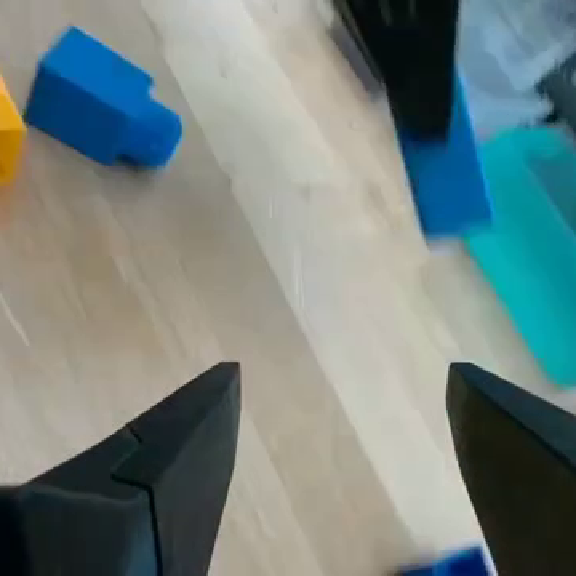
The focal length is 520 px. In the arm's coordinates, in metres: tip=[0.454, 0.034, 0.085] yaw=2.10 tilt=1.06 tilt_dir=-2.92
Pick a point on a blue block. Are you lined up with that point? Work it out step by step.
Blue block: at (93, 106)
Going straight down, the gripper lands at: (189, 488)
Gap right in the image ~ -0.067 m
Gap up in the image ~ 0.126 m
Image right, in the arm's axes = (cos(yaw), sin(yaw)) = (cos(2.10), sin(2.10)) = (-0.505, 0.863)
Image up, in the arm's axes = (-sin(yaw), cos(yaw)) = (-0.863, -0.505)
Move = gap right * image right + gap up * image up = -0.067 * (-0.505, 0.863) + 0.126 * (-0.863, -0.505) = (-0.075, -0.121) m
New position = tip + move = (0.454, 0.034) + (-0.075, -0.121) = (0.379, -0.087) m
Length of the move = sqrt((-0.075)**2 + (-0.121)**2) = 0.142 m
Lined up (within 0.02 m)? 0.142 >= 0.02, so no
